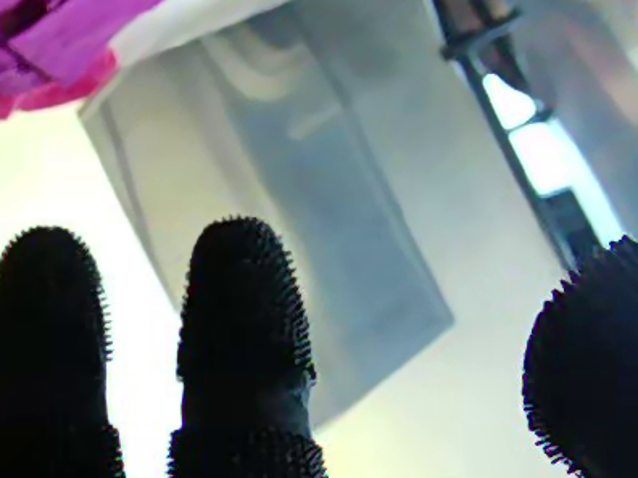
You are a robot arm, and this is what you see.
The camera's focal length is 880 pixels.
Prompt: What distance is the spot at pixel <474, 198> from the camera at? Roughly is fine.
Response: Around 114 cm

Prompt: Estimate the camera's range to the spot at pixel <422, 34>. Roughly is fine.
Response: Around 114 cm

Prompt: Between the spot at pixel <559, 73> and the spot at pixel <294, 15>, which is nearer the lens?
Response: The spot at pixel <294, 15>

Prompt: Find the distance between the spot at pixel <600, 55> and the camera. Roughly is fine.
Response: Around 179 cm

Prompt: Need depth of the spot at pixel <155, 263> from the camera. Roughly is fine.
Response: Around 79 cm

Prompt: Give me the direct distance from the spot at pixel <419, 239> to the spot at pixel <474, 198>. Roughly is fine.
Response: Around 11 cm

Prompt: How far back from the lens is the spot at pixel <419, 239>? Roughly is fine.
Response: Around 106 cm

